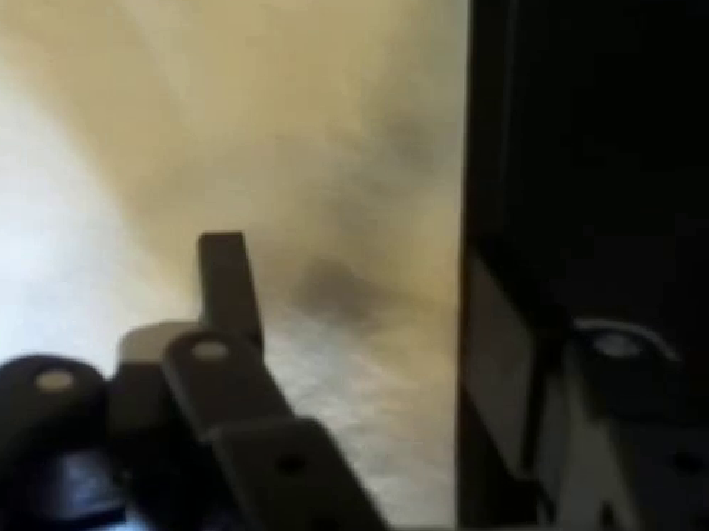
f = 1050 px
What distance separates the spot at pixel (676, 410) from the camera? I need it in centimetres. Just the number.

12.0

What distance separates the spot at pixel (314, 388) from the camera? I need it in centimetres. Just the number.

18.1

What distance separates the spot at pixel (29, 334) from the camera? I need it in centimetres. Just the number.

17.4

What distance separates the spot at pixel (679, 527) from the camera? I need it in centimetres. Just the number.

9.7

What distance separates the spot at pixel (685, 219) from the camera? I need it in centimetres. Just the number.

28.9

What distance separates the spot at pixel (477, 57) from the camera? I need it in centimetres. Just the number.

22.9

